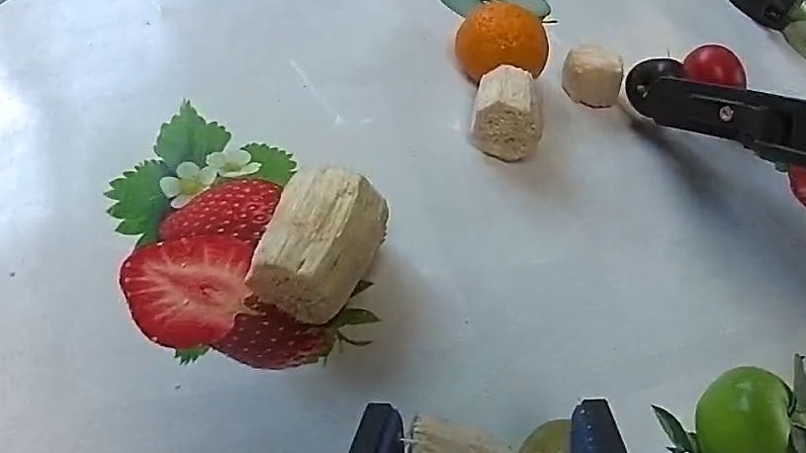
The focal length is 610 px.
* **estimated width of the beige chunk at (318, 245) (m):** 0.026
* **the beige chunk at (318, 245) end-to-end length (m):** 0.038
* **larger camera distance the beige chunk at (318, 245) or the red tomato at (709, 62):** red tomato
